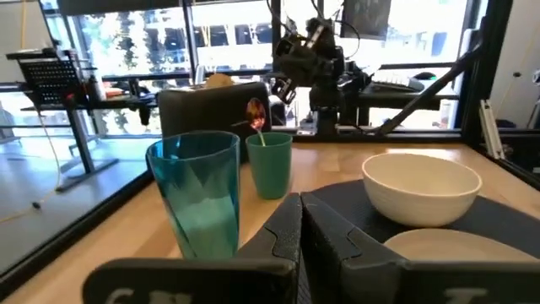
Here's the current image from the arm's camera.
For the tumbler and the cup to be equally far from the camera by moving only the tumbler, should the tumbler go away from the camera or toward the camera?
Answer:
away from the camera
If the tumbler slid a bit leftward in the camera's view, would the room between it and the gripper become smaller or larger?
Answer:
larger
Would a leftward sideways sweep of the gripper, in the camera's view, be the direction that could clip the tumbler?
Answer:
yes
